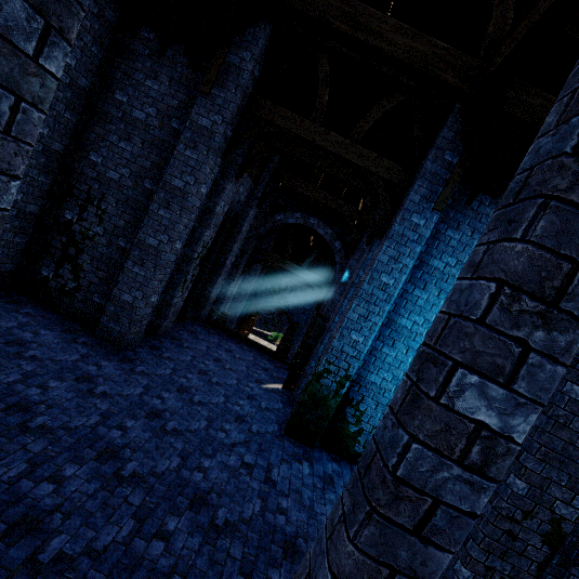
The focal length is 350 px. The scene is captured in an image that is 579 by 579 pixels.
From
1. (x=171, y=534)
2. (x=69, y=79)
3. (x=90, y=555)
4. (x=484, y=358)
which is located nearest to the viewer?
(x=484, y=358)

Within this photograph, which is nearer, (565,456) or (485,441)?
(485,441)

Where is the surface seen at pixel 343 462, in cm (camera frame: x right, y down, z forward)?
(133, 428, 830)

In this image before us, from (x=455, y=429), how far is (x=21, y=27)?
9.26 feet

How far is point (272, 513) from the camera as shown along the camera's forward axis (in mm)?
5369

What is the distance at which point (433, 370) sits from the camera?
5.46 ft

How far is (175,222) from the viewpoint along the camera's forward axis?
323 inches

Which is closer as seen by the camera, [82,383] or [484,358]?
[484,358]

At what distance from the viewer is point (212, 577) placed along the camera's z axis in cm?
387

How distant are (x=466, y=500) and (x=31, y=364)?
7.19 metres

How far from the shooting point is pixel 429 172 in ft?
25.8

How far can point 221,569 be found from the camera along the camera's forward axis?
4.01 m

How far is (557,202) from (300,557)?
542cm

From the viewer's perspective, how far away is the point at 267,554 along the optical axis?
455cm

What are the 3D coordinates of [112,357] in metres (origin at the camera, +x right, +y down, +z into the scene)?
(-4.07, 1.58, 7.83)

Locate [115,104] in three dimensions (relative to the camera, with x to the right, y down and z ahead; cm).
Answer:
(-416, -439, 852)

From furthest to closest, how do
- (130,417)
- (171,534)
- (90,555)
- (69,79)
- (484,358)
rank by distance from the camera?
(69,79), (130,417), (171,534), (90,555), (484,358)

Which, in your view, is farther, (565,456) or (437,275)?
(437,275)

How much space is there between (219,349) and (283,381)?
253 centimetres

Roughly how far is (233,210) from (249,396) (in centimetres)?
629

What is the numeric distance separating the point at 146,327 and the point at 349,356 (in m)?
5.88

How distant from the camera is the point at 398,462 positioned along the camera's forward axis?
161cm

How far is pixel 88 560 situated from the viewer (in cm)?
342
